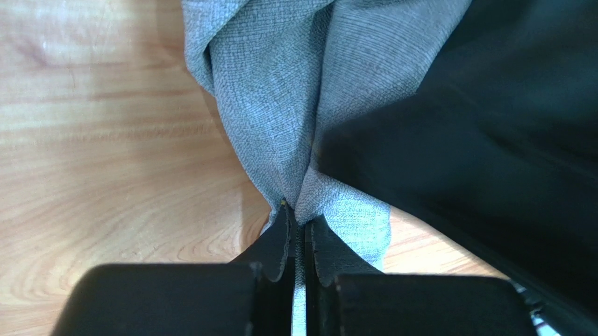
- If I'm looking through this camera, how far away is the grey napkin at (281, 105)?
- 11.2 centimetres.
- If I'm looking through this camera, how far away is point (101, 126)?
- 10.2 centimetres.
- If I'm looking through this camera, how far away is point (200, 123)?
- 11.6 centimetres.
